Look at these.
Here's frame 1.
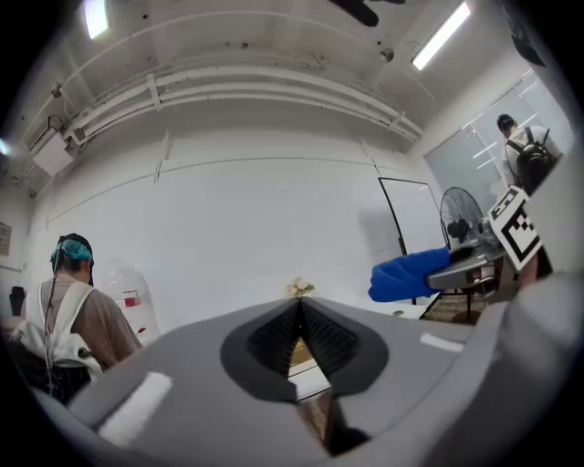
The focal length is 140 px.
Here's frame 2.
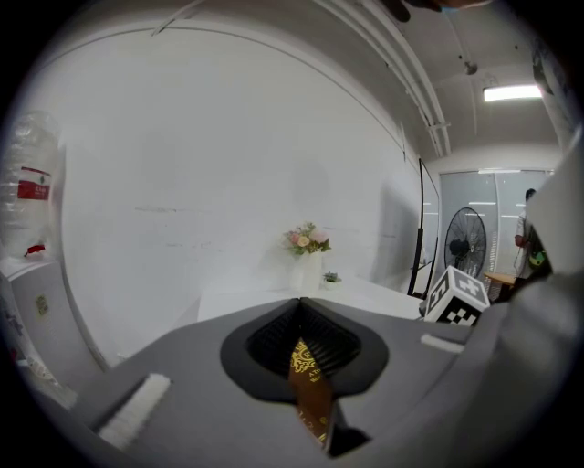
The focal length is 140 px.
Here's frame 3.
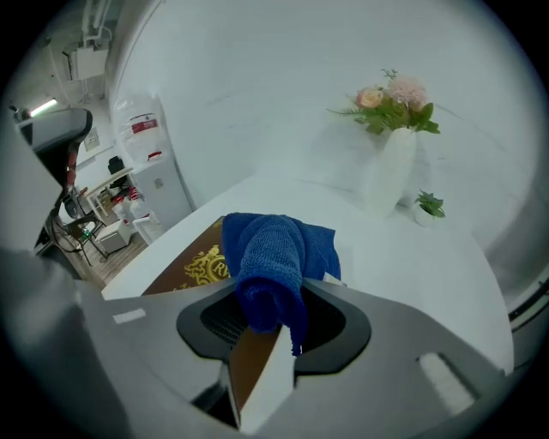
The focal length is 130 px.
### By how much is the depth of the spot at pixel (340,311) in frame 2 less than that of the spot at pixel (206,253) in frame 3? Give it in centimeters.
7.0 centimetres

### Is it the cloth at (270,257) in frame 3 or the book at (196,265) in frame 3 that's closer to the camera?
the cloth

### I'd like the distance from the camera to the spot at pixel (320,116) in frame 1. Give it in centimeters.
172.1 centimetres

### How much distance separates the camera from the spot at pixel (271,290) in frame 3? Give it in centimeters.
8.0 centimetres

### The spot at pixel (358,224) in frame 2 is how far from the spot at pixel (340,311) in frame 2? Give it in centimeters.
87.7 centimetres

